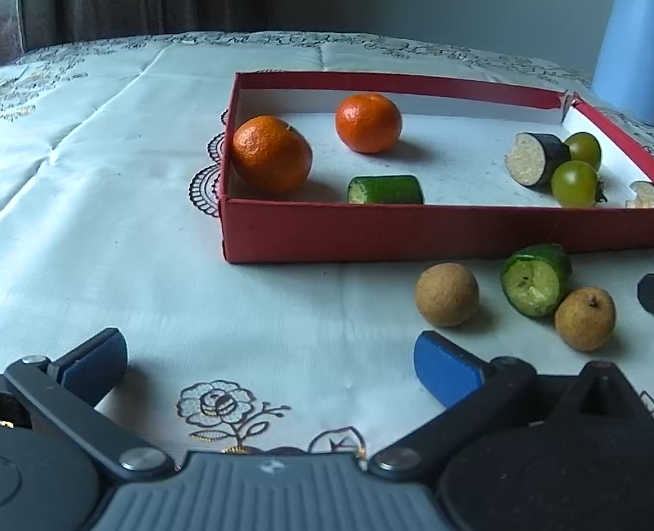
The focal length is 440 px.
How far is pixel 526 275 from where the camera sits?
0.18 m

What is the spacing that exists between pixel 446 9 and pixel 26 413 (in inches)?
50.93

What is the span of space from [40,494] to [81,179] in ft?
0.79

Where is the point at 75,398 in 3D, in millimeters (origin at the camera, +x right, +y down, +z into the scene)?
(-50, 29, 76)

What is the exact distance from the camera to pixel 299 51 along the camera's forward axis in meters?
0.48

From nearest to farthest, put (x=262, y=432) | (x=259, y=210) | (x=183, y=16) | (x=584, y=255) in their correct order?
(x=262, y=432) < (x=259, y=210) < (x=584, y=255) < (x=183, y=16)

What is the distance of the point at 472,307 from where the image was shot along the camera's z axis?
170 mm

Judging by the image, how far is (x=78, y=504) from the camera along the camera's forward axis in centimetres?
4.7

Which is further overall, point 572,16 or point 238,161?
point 572,16

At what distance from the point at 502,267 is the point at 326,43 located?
0.46 metres

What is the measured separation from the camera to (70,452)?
0.06m

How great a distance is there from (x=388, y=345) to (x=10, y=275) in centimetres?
17.5

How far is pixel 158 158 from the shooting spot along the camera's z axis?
26.4 cm

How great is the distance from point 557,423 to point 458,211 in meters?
0.13

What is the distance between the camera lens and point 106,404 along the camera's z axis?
0.13 m

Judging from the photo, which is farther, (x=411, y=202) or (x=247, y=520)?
(x=411, y=202)

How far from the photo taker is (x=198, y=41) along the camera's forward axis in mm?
531

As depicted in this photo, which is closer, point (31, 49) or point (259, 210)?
point (259, 210)

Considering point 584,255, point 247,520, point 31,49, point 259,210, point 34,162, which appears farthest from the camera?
point 31,49

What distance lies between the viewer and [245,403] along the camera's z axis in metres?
0.14

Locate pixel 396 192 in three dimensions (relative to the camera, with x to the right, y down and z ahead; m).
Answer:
(0.033, -0.033, 0.198)

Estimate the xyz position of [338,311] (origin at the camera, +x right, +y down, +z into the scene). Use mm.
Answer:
(5, 19, 178)

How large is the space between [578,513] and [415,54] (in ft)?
1.98
